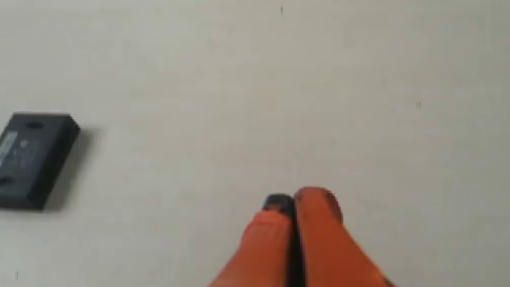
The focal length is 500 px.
1. State whether the box at 23,159 appears left or right of the gripper. Tell me briefly.
Left, I think.
